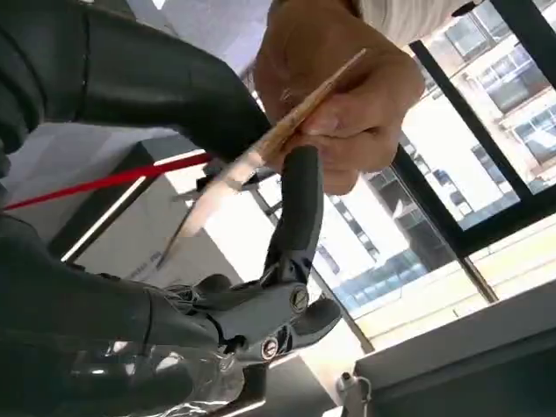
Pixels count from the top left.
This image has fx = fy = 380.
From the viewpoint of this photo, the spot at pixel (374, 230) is 4.21 meters away.
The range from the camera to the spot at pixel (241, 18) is 2.80 meters.
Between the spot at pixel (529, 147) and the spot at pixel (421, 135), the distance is 0.92 meters.
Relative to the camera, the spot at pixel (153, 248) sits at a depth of 3.32 meters.
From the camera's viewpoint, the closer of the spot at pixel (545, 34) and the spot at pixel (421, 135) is the spot at pixel (545, 34).
